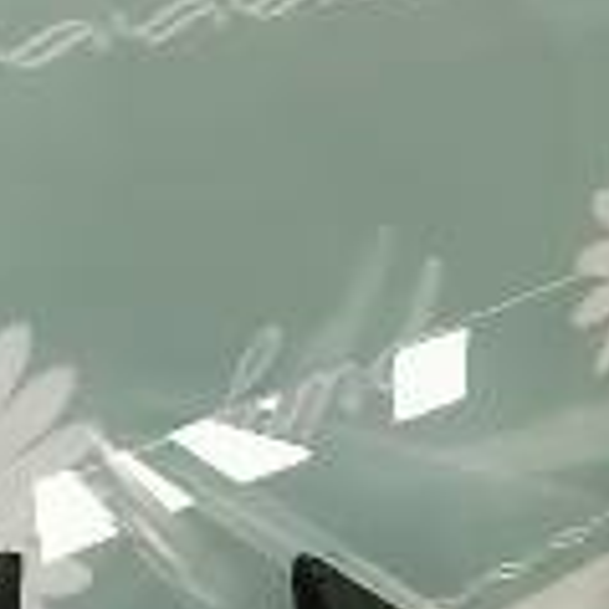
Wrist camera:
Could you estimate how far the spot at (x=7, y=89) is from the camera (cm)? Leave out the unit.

29.0

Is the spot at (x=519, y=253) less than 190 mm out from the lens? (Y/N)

N.

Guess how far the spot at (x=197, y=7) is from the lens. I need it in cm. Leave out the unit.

31.7

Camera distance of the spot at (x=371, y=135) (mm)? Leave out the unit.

368

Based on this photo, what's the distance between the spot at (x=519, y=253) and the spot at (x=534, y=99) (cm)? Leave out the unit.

5.1

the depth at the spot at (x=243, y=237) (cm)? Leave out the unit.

34.8

